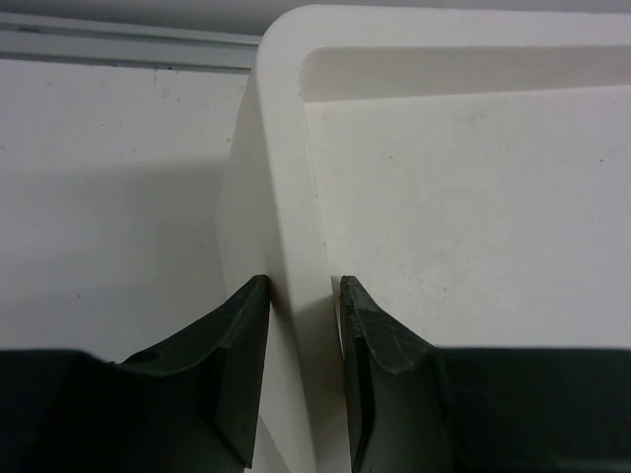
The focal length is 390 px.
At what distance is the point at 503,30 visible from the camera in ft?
0.48

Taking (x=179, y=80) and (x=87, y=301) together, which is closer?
(x=87, y=301)

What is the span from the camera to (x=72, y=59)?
36.4cm

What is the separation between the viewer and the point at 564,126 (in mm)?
190

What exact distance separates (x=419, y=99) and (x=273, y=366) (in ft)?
0.43

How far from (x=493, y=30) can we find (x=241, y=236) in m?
0.13

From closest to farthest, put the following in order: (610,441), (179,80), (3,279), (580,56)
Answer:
(610,441), (580,56), (3,279), (179,80)

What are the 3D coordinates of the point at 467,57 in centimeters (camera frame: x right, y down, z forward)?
(5.8, -7.1, 14.8)

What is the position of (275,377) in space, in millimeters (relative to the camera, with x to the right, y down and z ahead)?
(-16, 52, 147)

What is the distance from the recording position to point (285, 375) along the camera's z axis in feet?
0.44

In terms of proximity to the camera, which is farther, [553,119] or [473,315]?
[553,119]

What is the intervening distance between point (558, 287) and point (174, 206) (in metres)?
0.31

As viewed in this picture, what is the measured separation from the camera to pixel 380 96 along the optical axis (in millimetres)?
166

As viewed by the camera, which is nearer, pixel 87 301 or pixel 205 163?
pixel 87 301

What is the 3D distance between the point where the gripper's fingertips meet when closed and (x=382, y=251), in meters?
0.04

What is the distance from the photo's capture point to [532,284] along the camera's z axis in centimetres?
17.5

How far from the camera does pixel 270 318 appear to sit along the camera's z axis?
0.14 meters

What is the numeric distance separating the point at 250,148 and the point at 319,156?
3.3 cm

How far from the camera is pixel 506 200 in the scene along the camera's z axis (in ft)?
0.58

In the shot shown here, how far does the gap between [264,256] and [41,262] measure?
28.7 cm

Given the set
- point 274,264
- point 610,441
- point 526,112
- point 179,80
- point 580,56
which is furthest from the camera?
point 179,80

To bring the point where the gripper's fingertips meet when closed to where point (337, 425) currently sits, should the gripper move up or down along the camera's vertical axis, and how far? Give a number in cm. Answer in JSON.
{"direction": "down", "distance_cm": 4.1}

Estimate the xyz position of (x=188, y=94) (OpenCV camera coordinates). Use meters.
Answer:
(-0.128, -0.146, 0.379)

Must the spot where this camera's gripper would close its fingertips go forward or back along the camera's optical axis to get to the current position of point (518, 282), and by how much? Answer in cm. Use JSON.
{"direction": "forward", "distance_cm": 2.4}

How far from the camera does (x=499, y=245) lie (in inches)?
6.82

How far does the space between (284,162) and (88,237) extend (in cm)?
29.3

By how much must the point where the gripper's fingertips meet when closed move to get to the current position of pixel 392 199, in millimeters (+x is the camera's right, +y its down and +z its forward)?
(38, -34, 15)
